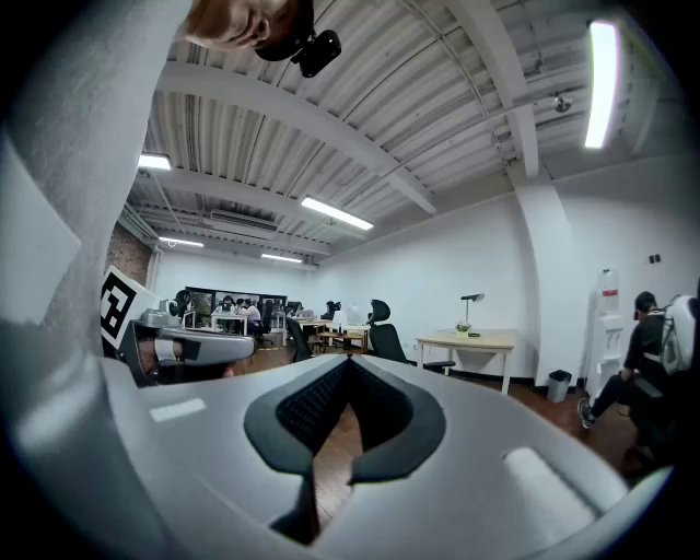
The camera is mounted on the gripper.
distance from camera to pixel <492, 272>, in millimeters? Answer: Roughly 1853 mm
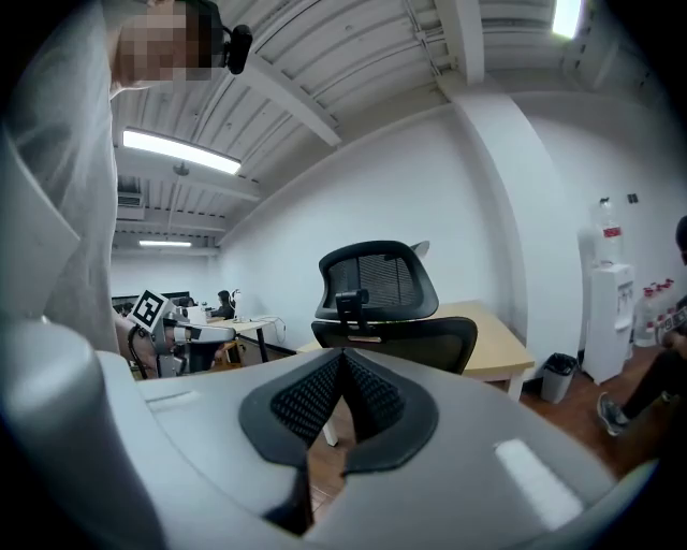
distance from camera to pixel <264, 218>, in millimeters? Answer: Roughly 2533 mm
